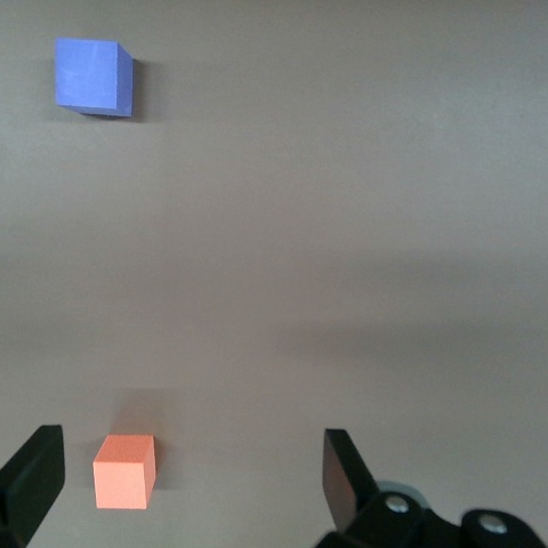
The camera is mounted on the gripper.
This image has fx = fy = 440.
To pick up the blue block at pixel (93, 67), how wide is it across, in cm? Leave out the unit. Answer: 7.3
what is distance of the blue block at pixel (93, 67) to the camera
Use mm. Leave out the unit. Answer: 416
